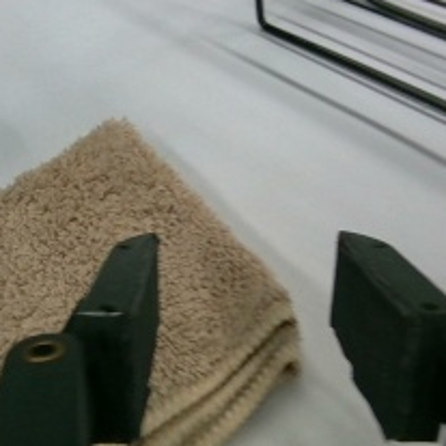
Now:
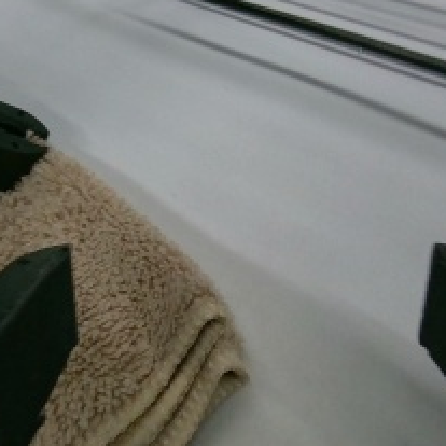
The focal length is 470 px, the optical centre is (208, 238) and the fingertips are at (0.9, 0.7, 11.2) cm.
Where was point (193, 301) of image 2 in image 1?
[272, 303]
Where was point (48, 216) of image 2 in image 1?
[137, 211]
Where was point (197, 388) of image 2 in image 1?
[262, 374]
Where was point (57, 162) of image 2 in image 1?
[152, 164]
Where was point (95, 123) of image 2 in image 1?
[183, 136]
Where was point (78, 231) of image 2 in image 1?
[165, 228]
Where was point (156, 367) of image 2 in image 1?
[228, 354]
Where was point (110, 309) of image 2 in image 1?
[192, 299]
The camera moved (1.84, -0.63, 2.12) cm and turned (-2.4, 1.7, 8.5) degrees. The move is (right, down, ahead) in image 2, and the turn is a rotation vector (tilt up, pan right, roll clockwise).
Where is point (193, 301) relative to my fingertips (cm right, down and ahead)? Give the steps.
In image 1: (272, 303)
Lens distortion: small
Corrected for the turn = (272, 303) rotated by (2.4, -1.7, -8.5) degrees = (265, 274)
Disparity in x = 265 - 193 = 72 px
Pixels from centre = 265 - 208 = 57 px
Depth = (focal length · move right - pixels from centre · move ahead) / disparity = (470 · 1.84 - 57 · 2.12) / 72 = (864.8 - 120.84) / 72 = 743.96 / 72 = 10.3 cm
Right of the camera = (x - centre x) · depth / focal length = (193 - 208) · 10.3 / 470 = -0.3 cm
Down from the camera = (y - centre y) · depth / focal length = (301 - 238) · 10.3 / 470 = 1.4 cm
From the fingertips = (right, down, depth) - fingertips = (-0.3, 1.4, 10.3) - (0.9, 0.7, 11.2) = (-1.2, 0.7, -0.9) cm
Between the fingers? yes
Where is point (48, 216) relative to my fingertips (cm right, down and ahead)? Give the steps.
In image 1: (137, 211)
Lens distortion: small
Corrected for the turn = (137, 211) rotated by (2.4, -1.7, -8.5) degrees = (118, 203)
Disparity in x = 118 - 48 = 70 px
Pixels from centre = 118 - 208 = -90 px
Depth = (focal length · move right - pixels from centre · move ahead) / disparity = (470 · 1.84 - (-90) · 2.12) / 70 = (864.8 - (-190.8)) / 70 = 1055.6 / 70 = 15.1 cm
Right of the camera = (x - centre x) · depth / focal length = (48 - 208) · 15.1 / 470 = -5.1 cm
Down from the camera = (y - centre y) · depth / focal length = (216 - 238) · 15.1 / 470 = -0.7 cm
From the fingertips = (right, down, depth) - fingertips = (-5.1, -0.7, 15.1) - (0.9, 0.7, 11.2) = (-6.0, -1.4, 3.9) cm
Between the fingers? no
